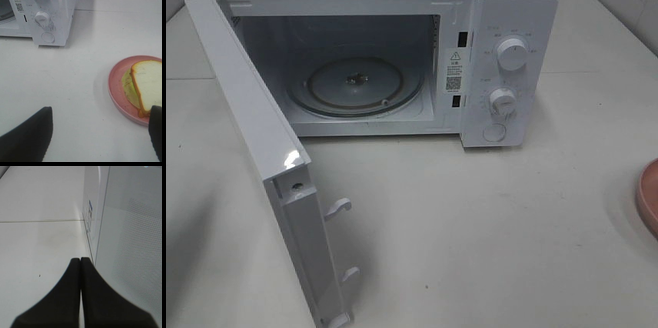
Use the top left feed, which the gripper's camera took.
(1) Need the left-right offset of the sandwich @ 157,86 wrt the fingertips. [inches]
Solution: Right: 5.2 inches
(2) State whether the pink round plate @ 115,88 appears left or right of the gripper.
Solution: Right
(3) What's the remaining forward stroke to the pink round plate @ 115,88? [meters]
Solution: 0.282 meters
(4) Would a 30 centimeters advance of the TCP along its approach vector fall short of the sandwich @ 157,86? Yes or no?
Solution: No
